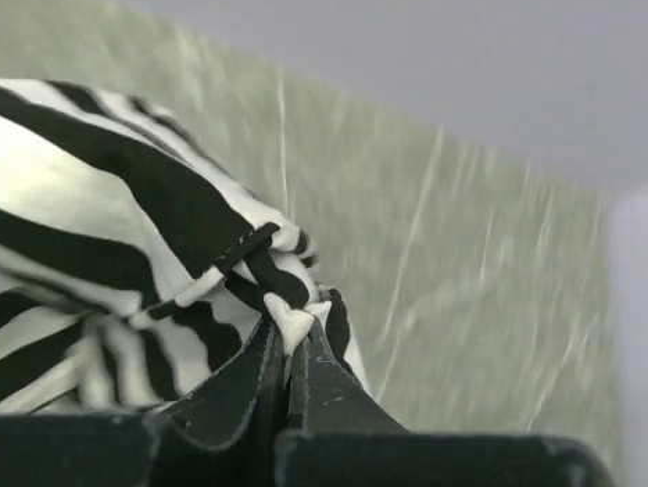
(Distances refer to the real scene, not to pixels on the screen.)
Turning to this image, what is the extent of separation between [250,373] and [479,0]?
553 millimetres

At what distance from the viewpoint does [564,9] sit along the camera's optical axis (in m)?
0.552

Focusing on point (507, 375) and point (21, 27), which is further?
point (507, 375)

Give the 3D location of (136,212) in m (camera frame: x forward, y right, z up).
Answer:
(0.177, -0.061, 0.010)

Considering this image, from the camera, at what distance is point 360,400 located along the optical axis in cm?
8.6

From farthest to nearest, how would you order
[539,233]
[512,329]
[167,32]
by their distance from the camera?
1. [539,233]
2. [512,329]
3. [167,32]

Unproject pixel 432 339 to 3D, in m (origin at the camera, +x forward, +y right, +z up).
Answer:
(0.648, 0.129, -0.115)

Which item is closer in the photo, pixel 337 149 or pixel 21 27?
pixel 21 27

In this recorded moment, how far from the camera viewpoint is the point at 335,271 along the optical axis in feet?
2.011

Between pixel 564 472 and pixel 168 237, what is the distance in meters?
0.157

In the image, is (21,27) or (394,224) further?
(394,224)

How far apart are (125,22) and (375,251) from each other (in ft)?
1.220

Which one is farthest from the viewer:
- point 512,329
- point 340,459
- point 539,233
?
point 539,233

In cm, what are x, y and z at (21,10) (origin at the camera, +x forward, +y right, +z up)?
(53.0, -29.6, 22.8)

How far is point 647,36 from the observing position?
22.61 inches

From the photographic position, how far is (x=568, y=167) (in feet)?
2.671

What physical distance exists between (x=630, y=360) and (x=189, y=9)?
0.758 meters

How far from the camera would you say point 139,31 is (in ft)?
1.913

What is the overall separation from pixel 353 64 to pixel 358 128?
3.04 inches

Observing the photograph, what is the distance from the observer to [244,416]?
0.078 m

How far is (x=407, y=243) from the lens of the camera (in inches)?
26.44

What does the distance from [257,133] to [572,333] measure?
0.518 m

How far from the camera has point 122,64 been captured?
563mm
